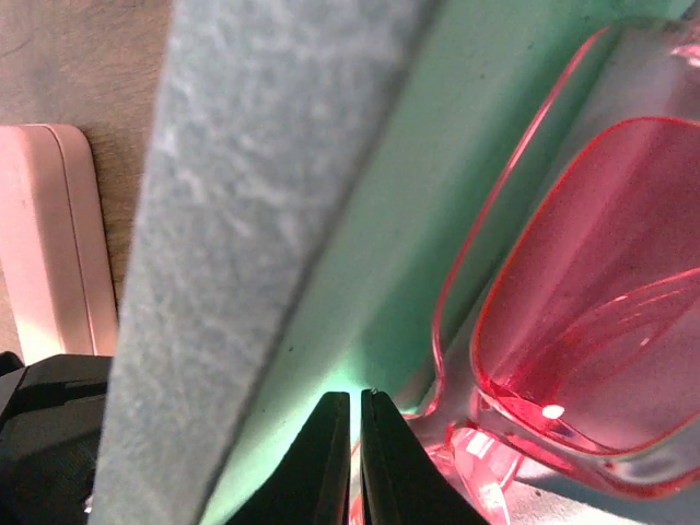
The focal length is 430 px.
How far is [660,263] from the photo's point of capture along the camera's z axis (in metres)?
0.075

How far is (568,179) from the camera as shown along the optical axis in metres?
0.083

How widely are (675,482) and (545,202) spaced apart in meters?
0.059

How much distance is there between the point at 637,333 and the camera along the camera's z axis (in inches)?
3.11

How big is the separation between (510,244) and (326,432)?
5.6 centimetres

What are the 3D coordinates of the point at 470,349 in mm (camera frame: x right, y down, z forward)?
(29, 20, 100)

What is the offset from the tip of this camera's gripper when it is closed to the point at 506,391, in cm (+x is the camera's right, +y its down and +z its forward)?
(3.4, -0.6, 0.0)

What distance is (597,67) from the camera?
0.257ft

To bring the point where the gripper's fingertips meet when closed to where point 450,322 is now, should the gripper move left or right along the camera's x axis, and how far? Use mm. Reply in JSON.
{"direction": "right", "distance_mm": 24}

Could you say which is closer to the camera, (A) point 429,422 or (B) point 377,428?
(B) point 377,428

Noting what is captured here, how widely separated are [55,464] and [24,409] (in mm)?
28

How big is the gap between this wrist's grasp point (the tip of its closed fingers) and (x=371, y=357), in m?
0.018

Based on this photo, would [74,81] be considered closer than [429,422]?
No

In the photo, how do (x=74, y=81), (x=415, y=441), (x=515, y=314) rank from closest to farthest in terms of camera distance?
(x=415, y=441) → (x=515, y=314) → (x=74, y=81)

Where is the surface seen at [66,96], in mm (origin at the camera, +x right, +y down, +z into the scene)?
(-145, -85, 217)

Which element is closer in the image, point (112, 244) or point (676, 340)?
point (676, 340)

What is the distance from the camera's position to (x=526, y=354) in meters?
0.092

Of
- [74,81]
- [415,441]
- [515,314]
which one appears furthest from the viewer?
[74,81]

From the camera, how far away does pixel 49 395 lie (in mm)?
126

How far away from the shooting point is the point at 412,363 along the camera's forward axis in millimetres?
112

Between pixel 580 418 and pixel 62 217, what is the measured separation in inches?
8.93

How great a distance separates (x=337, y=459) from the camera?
0.068 meters

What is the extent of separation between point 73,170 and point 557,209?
21.5cm

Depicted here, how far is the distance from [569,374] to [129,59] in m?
0.193

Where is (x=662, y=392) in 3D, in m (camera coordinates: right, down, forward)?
(0.059, 0.024, 0.079)

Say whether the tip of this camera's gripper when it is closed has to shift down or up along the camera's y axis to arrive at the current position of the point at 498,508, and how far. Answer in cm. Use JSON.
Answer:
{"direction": "down", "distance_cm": 2.6}

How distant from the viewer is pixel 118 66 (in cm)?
18.0
